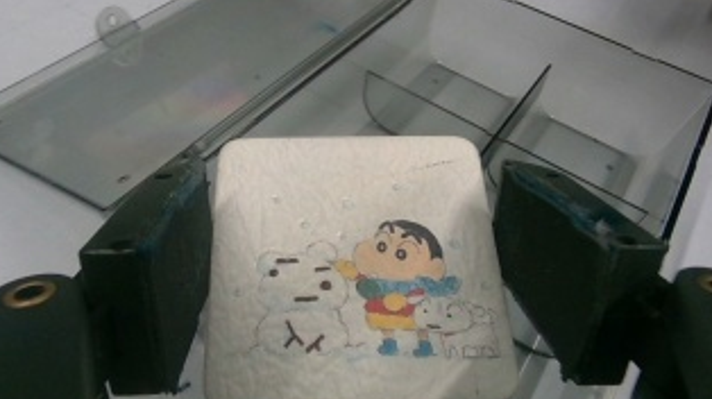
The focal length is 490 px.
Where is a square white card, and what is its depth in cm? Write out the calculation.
Location: (348, 298)
Edges: (211, 277), (497, 270)
Apparent span = √((497 - 211)² + (277 - 270)²) = 286 px
Actual span ≈ 5.2 cm
Depth = focal length · actual span / apparent span = 490 · 5.2 / 286 = 8.9 cm
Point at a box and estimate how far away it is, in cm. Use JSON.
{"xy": [642, 105], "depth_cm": 20.8}
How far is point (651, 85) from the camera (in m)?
0.200
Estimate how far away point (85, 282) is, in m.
0.067
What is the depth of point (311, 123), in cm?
22.1
